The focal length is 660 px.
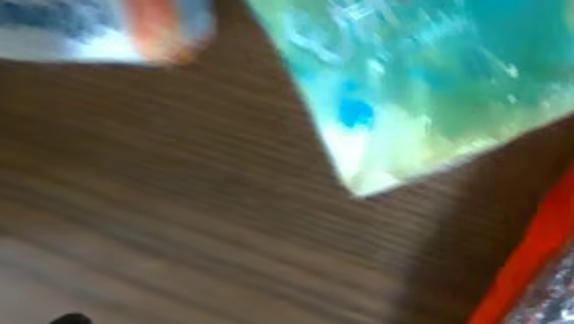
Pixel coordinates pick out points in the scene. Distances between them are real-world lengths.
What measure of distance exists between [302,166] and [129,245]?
52 mm

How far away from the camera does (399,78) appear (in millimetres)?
117

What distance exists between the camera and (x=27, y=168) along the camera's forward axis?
0.18 meters

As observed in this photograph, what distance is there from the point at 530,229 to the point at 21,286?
13.6 cm

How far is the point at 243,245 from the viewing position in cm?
17.0

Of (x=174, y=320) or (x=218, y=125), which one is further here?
(x=174, y=320)

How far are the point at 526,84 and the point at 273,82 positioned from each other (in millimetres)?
60

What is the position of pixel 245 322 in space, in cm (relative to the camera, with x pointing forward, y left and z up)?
(17.9, 1.0, -4.2)

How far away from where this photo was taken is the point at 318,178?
0.519ft

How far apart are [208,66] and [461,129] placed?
0.207ft

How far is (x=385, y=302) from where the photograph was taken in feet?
0.55

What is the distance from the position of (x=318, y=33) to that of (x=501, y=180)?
0.194 feet

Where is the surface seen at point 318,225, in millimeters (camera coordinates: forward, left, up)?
(163, -8, -15)

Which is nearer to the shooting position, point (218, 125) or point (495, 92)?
point (495, 92)

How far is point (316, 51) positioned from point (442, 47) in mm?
23

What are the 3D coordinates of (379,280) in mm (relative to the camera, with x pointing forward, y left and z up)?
(165, -23, -29)

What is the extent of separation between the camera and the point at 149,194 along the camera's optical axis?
17.1 cm

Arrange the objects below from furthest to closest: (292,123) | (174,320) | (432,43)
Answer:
1. (174,320)
2. (292,123)
3. (432,43)

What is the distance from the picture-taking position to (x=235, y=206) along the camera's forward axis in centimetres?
16.7

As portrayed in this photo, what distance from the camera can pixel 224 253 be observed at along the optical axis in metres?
0.17

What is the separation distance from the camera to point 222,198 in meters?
0.17

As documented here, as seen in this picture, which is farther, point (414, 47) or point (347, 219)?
point (347, 219)

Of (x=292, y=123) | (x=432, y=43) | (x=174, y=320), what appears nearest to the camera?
(x=432, y=43)
